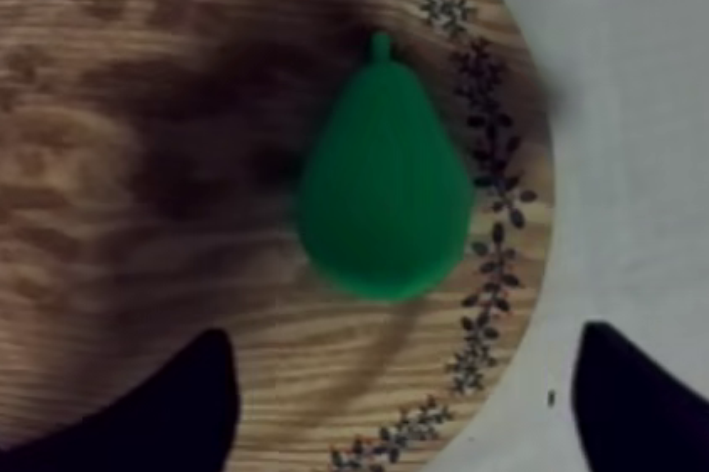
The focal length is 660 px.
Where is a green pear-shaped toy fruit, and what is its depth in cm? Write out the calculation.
Location: (383, 195)
Endpoints: (343, 289), (433, 111)
Span in the image = √((433 - 343)² + (289 - 111)²) = 199 px
Physical span ≈ 6.6 cm
Depth = focal length · physical span / span in the image = 660 · 6.6 / 199 = 21.9 cm
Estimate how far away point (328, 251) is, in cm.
21.1
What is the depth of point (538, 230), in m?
0.263
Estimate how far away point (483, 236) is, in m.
0.261
